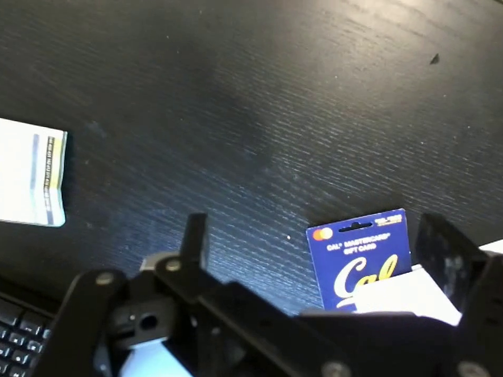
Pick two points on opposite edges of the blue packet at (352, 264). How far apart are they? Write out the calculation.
Actual size ~ 9.3 cm
Opposite edges: (315, 273), (409, 252)
Size in the image = sqrt((409 - 315)**2 + (273 - 252)**2) = 96 px
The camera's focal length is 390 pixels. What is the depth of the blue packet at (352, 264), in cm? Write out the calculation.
Depth = focal length * actual size / size in the image = 390 * 9.3 / 96 = 37.8 cm
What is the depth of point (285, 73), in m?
0.33
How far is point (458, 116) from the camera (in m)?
0.33
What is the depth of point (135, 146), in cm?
35.3
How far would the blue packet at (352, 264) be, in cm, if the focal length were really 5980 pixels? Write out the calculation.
Depth = focal length * actual size / size in the image = 5980 * 9.3 / 96 = 579.3 cm
